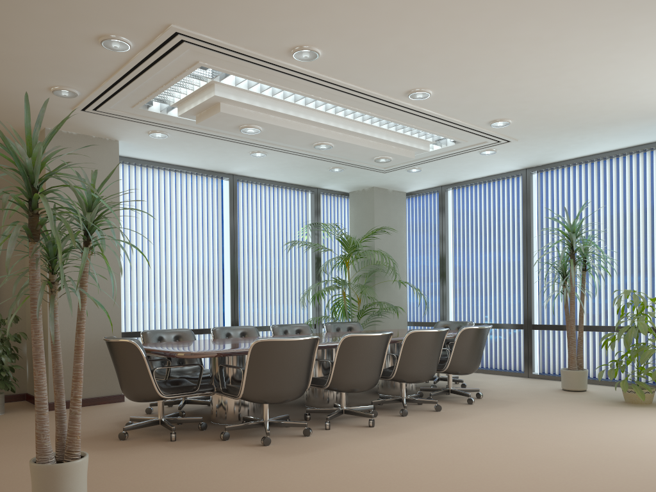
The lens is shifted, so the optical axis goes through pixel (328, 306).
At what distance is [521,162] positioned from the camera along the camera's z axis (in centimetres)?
783

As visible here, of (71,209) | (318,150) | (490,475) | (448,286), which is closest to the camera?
(71,209)

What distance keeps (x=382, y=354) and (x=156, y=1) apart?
3.26m

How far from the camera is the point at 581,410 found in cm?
571

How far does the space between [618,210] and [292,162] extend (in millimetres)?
4346

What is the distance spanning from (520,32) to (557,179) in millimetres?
4375

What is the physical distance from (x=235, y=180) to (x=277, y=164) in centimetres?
89

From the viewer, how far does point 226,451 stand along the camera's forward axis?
14.1 ft

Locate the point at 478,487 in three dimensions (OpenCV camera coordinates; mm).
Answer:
(906, 1092, 3393)

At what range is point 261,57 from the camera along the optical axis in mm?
4377

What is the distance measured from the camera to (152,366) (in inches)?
231

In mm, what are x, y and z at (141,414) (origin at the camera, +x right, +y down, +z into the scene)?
(-1918, 1114, 5822)

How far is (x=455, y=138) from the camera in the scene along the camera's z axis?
21.8 feet

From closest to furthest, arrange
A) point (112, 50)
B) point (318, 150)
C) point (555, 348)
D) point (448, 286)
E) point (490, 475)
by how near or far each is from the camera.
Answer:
point (490, 475) < point (112, 50) < point (318, 150) < point (555, 348) < point (448, 286)

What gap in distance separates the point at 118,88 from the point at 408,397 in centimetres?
403

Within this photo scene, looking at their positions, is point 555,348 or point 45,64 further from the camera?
point 555,348

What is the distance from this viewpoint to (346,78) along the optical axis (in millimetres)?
4835

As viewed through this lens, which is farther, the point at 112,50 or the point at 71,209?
the point at 112,50

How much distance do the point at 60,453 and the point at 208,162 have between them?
5606mm

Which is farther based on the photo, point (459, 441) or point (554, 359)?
point (554, 359)

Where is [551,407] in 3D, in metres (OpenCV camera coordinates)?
(2.35, 1.06, 5.94)

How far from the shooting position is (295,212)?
9.20 meters

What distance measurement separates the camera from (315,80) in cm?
483
